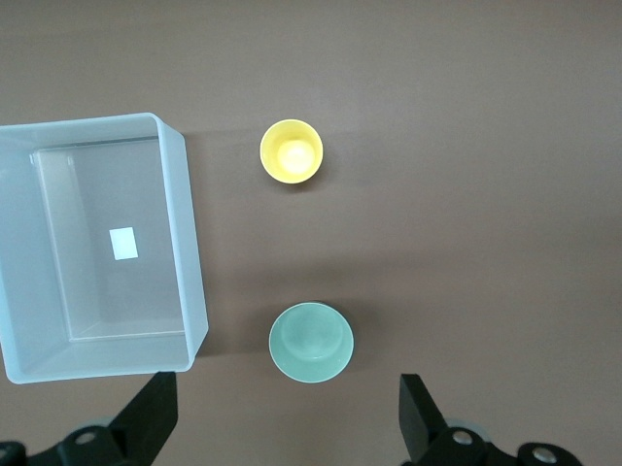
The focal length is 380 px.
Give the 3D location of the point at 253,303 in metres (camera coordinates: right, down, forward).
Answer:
(-0.092, 0.100, 0.571)

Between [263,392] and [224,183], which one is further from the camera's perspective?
[263,392]

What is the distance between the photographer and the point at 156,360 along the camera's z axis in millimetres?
498

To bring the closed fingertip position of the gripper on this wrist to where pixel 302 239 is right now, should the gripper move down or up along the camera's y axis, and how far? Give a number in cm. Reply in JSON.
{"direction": "up", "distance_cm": 5.9}

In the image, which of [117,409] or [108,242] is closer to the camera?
[108,242]

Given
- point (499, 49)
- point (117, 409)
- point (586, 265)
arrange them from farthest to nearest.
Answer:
point (117, 409), point (586, 265), point (499, 49)

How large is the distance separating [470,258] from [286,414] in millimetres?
375

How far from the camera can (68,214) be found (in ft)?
1.818

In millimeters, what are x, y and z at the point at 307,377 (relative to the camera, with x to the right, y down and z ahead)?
(-10, 207, 556)

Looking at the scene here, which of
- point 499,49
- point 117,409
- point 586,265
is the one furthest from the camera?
point 117,409

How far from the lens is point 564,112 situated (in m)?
0.524

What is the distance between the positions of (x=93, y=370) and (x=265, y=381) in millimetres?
241

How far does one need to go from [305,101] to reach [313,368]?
1.285 ft

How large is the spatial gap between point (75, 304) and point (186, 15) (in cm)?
45.6

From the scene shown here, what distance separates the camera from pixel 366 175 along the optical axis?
1.776 feet

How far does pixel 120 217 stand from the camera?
554 millimetres

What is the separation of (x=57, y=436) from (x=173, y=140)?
0.529 m

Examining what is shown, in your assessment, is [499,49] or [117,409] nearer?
[499,49]

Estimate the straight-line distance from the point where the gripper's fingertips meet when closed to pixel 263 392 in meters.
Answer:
0.472

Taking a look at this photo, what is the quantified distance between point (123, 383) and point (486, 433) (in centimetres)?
58.3

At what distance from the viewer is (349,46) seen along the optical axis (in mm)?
516

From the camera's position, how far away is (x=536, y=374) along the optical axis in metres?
0.581

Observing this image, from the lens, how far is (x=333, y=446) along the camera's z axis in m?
0.605

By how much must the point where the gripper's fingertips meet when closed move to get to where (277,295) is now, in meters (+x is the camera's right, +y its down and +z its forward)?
(-0.045, 0.026, 0.405)

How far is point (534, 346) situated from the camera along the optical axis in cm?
57.5

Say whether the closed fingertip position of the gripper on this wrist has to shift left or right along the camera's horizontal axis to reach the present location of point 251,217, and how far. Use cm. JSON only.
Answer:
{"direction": "left", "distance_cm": 8.2}

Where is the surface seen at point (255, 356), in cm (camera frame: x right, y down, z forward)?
(-9.2, 18.6, 58.4)
